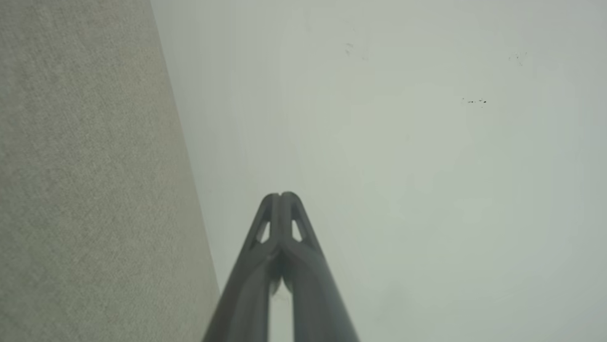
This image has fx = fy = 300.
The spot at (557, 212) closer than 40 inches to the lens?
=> yes
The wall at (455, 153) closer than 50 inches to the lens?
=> yes
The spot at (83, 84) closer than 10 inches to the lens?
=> yes
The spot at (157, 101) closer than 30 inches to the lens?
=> yes
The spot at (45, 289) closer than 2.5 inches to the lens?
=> no
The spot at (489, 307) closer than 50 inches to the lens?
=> yes
